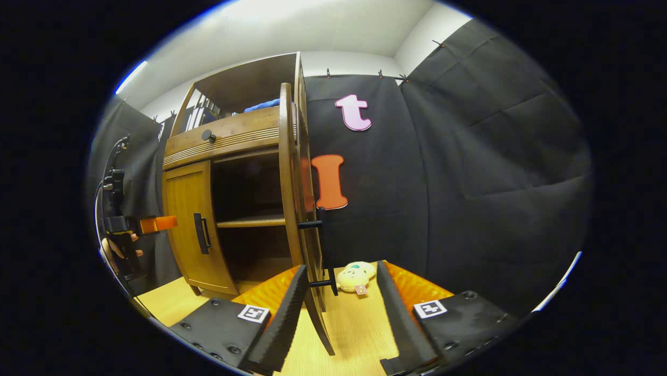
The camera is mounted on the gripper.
Prompt: Compute the depth of the spot at <231, 108> in camera coordinates.
Response: 81.1 cm

Prompt: distance from camera to the spot at <369, 237>?
Response: 82.2 cm

Prompt: If you stretched a string from the spot at <415, 126> straight to the spot at <404, 88>, how long would it be?
Response: 35.3 cm

